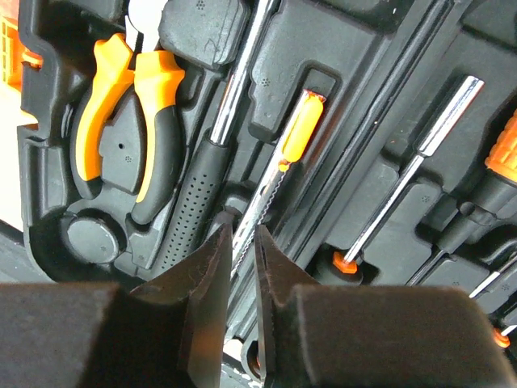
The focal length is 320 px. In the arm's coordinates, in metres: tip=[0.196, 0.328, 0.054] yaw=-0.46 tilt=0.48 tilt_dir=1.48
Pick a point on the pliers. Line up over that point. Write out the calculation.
Pliers: pixel (157, 76)
Where the gripper would land: (248, 219)
Error right in the picture ≈ -0.040 m
Error up in the picture ≈ 0.069 m
Picture right, in the arm's axes = (cos(yaw), sin(yaw)) = (cos(-0.46), sin(-0.46)) = (0.896, -0.444)
Picture up, in the arm's axes = (-sin(yaw), cos(yaw)) = (0.444, 0.896)
Move = error right · picture right + error up · picture up = -0.040 · (0.896, -0.444) + 0.069 · (0.444, 0.896) = (-0.005, 0.080) m
New position = tip + move = (0.196, 0.328) + (-0.005, 0.080) = (0.191, 0.408) m
Distance to move = √((-0.005)² + 0.080²) = 0.080 m
Lined up to begin with (within 0.02 m)? 0.080 ≥ 0.02, so no
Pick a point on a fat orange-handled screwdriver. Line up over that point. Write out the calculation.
Fat orange-handled screwdriver: pixel (496, 189)
Where the gripper would land: (248, 219)
Error right in the picture ≈ 0.108 m
Error up in the picture ≈ 0.026 m
Picture right, in the arm's axes = (cos(yaw), sin(yaw)) = (cos(-0.46), sin(-0.46)) = (0.896, -0.444)
Picture up, in the arm's axes = (-sin(yaw), cos(yaw)) = (0.444, 0.896)
Move = error right · picture right + error up · picture up = 0.108 · (0.896, -0.444) + 0.026 · (0.444, 0.896) = (0.108, -0.025) m
New position = tip + move = (0.196, 0.328) + (0.108, -0.025) = (0.304, 0.303) m
Distance to move = √(0.108² + (-0.025)²) = 0.111 m
Lined up to begin with (within 0.02 m)? 0.111 ≥ 0.02, so no
